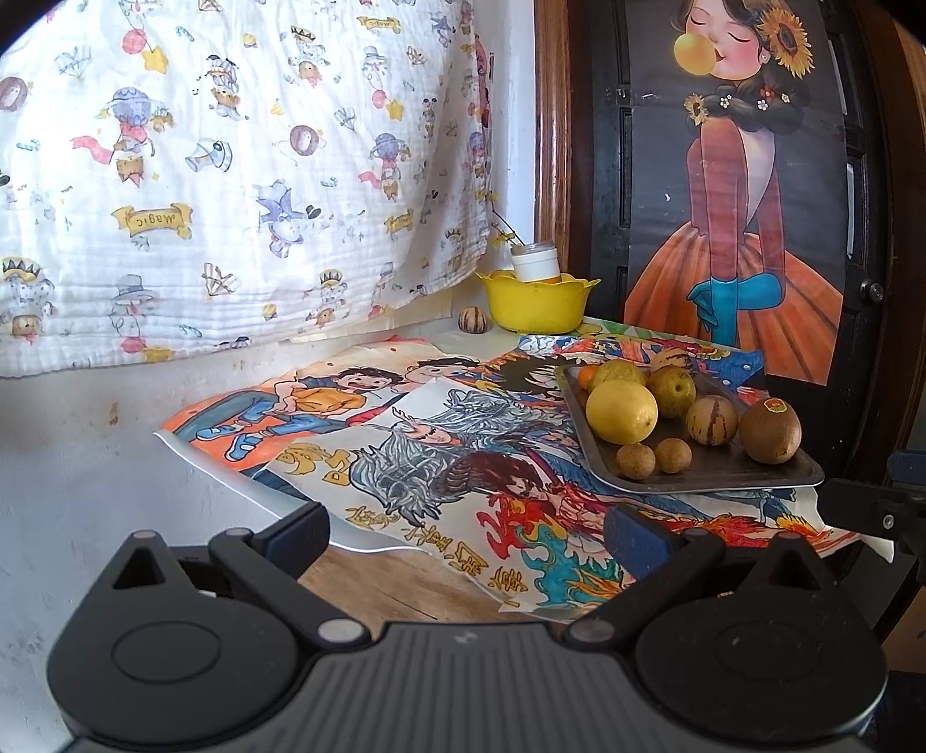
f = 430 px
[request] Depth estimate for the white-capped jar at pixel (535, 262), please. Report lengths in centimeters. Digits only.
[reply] 69.3
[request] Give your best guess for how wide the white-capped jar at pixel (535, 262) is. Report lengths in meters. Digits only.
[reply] 0.078
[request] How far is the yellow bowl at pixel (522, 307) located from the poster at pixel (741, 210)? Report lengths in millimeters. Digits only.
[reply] 657
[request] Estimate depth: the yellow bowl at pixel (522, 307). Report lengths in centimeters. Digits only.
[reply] 69.9
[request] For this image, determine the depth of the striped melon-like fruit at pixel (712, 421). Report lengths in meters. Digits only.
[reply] 0.322
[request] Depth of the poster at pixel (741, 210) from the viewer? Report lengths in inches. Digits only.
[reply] 31.7
